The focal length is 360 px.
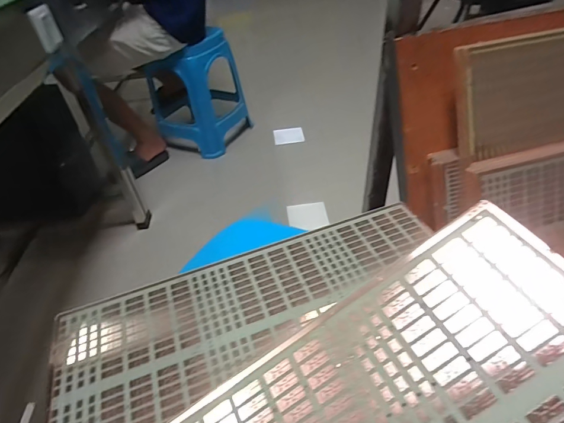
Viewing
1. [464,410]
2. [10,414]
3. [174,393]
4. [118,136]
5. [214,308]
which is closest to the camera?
[464,410]

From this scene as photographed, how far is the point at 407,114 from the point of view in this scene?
602 millimetres

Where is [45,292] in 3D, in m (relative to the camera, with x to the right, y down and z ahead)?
(-0.650, 0.222, 1.002)

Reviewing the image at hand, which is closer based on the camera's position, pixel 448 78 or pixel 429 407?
pixel 429 407

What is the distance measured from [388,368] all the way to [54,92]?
1.130m

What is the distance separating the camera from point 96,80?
127.1 cm

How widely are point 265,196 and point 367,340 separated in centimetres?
147.5

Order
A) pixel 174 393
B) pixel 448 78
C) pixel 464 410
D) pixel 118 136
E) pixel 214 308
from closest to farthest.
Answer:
1. pixel 464 410
2. pixel 174 393
3. pixel 214 308
4. pixel 448 78
5. pixel 118 136

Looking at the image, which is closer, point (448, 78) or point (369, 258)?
point (369, 258)

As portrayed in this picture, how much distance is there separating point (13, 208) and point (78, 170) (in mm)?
208

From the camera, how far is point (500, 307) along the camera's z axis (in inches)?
22.43

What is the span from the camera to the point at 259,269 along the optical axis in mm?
506

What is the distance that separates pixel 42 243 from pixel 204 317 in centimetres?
84.5

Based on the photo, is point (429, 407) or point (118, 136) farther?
point (118, 136)

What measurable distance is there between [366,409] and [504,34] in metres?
0.604

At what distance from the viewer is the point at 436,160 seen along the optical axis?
60.7cm

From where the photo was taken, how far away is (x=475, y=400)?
24.3 cm

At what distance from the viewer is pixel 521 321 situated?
0.550 metres

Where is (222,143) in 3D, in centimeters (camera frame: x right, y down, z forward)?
(-25.6, -29.2, 156.9)

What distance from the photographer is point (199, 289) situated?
490mm

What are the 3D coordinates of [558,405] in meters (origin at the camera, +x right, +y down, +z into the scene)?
(0.171, 0.120, 0.226)

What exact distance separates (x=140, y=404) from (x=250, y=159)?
1.416 meters

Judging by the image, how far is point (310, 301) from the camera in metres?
0.464
